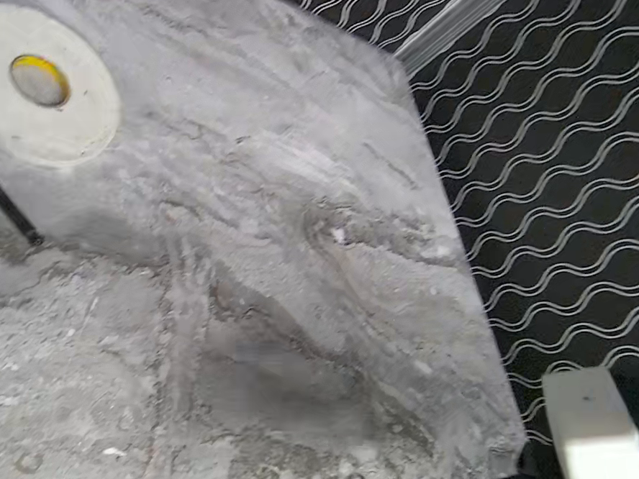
[request] The spot at (393, 70) or the spot at (252, 375), farther from camera? Answer in a sentence.
[reply] I'd go with the spot at (393, 70).
[request] What's the camera's distance to the spot at (342, 136)? Tell me briefly.
[reply] Around 63.9 cm.
[request] Where along the depth axis is the spot at (555, 107), counting from the camera? Tell me briefly.
[reply] 74.3 cm from the camera.
[request] The spot at (274, 387) or the spot at (620, 280), which one's closer? Answer in a sentence.
[reply] That's the spot at (274, 387).
[request] How far off is the spot at (393, 70) from the spot at (555, 107)? Tell me briefly.
[reply] Close to 24.5 cm.
[request] Along the viewing direction, how far away is the spot at (211, 36)? Tell me briefly.
[reply] Maybe 52.3 cm.
